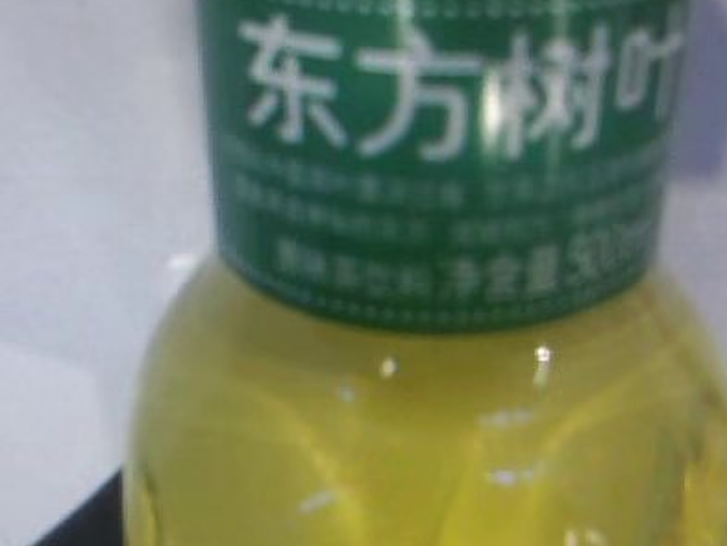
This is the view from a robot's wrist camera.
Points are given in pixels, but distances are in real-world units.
The segment joining point <86, 104> and point <39, 419> has a length of 52mm.
The distance from the camera to point <23, 406> comes out to 140mm.
As the crow flies, point <193, 69> to point <95, 439> is 62mm.
As for point <95, 439> and point <193, 69>, the farther away is point <95, 439>.
The depth of point <707, 211> is 118mm.
As for point <86, 104> and point <39, 419>, the farther away is point <39, 419>.
The estimated distance from point <707, 211> to point <23, 406> is 102mm.
The range from the camera to point <74, 258> is 126mm.
